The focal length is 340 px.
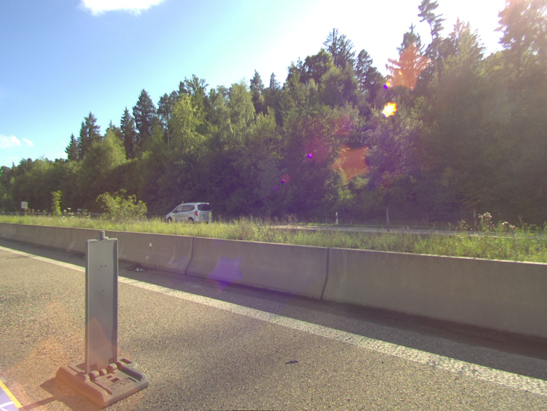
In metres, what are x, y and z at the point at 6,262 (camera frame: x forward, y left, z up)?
(9.39, 7.75, -1.61)

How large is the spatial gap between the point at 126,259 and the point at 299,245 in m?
5.62

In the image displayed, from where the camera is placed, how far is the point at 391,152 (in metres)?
27.7

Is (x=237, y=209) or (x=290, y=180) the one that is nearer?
(x=290, y=180)

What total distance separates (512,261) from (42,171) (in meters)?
91.9

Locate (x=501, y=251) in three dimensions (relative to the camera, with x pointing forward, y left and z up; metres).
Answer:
(4.65, -2.94, -0.57)

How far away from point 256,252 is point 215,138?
31.9 metres

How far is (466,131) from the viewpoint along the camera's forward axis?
24.7 meters

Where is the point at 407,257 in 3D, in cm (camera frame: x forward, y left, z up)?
(480, -181, -69)

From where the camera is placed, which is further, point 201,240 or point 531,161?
point 531,161

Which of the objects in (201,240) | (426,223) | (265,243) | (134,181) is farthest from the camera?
(134,181)

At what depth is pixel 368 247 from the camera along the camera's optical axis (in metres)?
5.53

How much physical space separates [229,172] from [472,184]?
72.5 ft

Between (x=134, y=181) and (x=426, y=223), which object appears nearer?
(x=426, y=223)

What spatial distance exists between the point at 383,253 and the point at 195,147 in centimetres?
3889

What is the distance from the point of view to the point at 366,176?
34489mm

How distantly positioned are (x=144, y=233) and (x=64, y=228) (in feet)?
18.2

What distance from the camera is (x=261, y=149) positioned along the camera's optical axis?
33.8 metres

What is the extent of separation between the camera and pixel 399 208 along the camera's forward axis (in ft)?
89.1

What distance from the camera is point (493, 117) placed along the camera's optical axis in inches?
1132

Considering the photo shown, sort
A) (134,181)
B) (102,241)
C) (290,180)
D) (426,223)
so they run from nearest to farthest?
1. (102,241)
2. (426,223)
3. (290,180)
4. (134,181)

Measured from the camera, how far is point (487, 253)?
4712 millimetres

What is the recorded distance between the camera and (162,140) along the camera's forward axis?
161 feet
